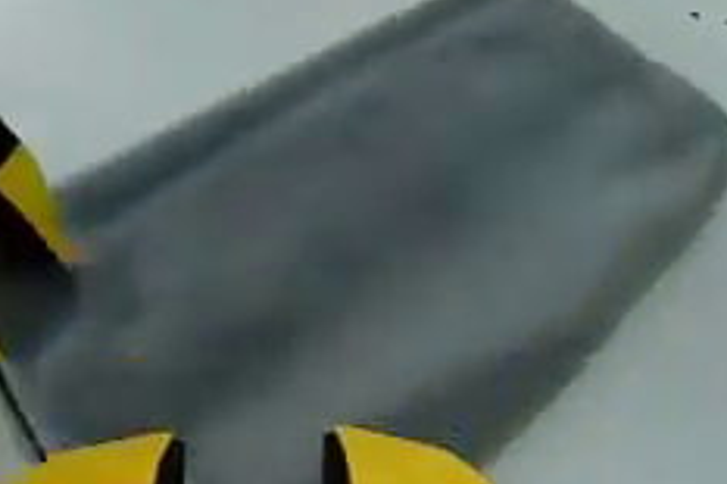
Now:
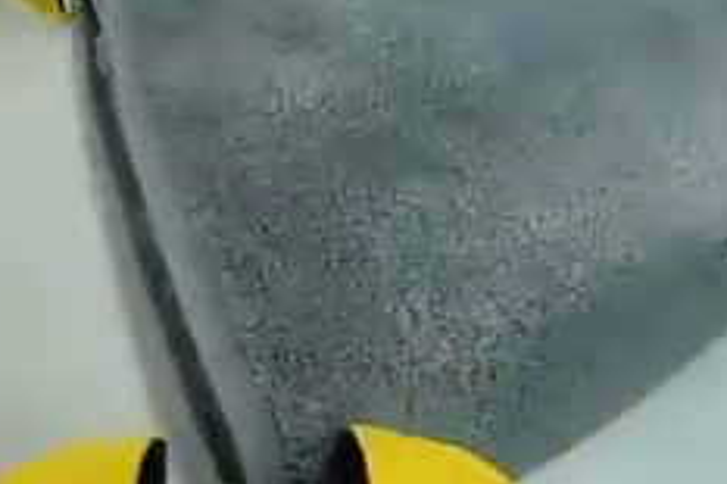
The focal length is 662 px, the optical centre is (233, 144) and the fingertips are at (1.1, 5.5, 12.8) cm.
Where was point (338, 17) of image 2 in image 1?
[171, 277]
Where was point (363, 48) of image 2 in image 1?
[194, 298]
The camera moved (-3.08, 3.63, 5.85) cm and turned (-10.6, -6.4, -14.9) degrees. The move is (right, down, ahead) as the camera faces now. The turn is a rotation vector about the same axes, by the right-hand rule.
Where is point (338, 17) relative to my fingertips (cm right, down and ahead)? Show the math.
Match in image 1: (171, 277)
Lens distortion: small
Without the rotation = (171, 277) rotated by (10.6, 6.4, 14.9) degrees = (229, 143)
Disparity in y = 143 - 17 = 126 px
Pixels from centre = 143 - 144 = -1 px
Depth = (focal length * move down - pixels from centre * move ahead) / disparity = (662 * 3.63 - (-1) * 5.85) / 126 = (2403.06 - (-5.85)) / 126 = 2408.91 / 126 = 19.1 cm
Right of the camera = (x - centre x) * depth / focal length = (338 - 233) * 19.1 / 662 = 3.0 cm
Down from the camera = (y - centre y) * depth / focal length = (17 - 144) * 19.1 / 662 = -3.7 cm
From the fingertips = (right, down, depth) - fingertips = (3.0, -3.7, 19.1) - (1.1, 5.5, 12.8) = (1.9, -9.2, 6.3) cm
Between the fingers? no
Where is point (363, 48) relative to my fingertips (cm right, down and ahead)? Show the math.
Match in image 1: (194, 298)
Lens distortion: small
Without the rotation = (194, 298) rotated by (10.6, 6.4, 14.9) degrees = (246, 169)
Disparity in y = 169 - 48 = 121 px
Pixels from centre = 169 - 144 = 25 px
Depth = (focal length * move down - pixels from centre * move ahead) / disparity = (662 * 3.63 - 25 * 5.85) / 121 = (2403.06 - 146.25) / 121 = 2256.81 / 121 = 18.7 cm
Right of the camera = (x - centre x) * depth / focal length = (363 - 233) * 18.7 / 662 = 3.7 cm
Down from the camera = (y - centre y) * depth / focal length = (48 - 144) * 18.7 / 662 = -2.7 cm
From the fingertips = (right, down, depth) - fingertips = (3.7, -2.7, 18.7) - (1.1, 5.5, 12.8) = (2.6, -8.2, 5.9) cm
Between the fingers? no
